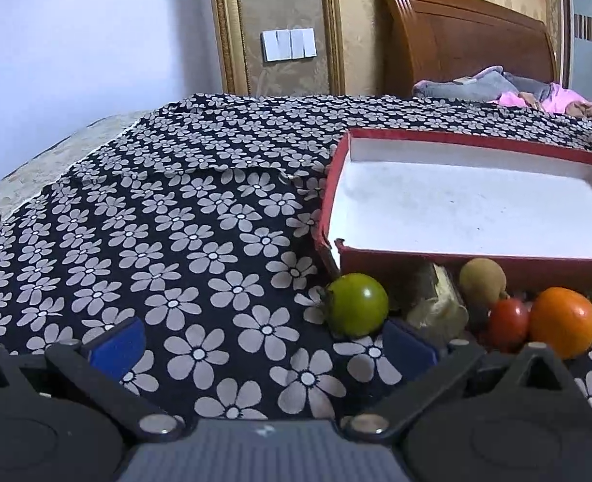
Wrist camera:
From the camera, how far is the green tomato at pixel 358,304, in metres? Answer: 0.175 m or so.
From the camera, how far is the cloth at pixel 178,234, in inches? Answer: Somewhere near 10.9 in.
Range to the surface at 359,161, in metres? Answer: About 0.357 m from the camera.
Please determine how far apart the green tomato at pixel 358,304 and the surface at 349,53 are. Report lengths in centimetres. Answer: It comes to 113.8 cm.
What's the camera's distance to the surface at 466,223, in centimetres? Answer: That's 26.6 cm.
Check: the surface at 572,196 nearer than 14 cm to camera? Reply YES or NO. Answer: NO
